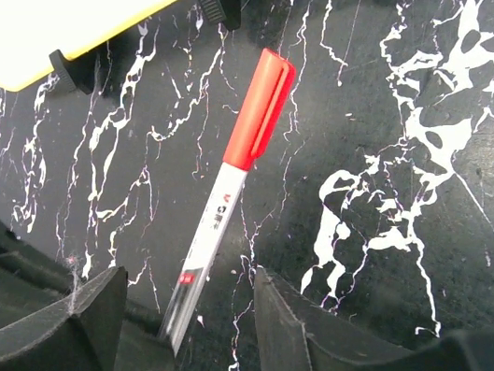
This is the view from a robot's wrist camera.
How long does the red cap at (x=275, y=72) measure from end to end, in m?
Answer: 0.04 metres
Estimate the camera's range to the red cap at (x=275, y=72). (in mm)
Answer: 131 millimetres
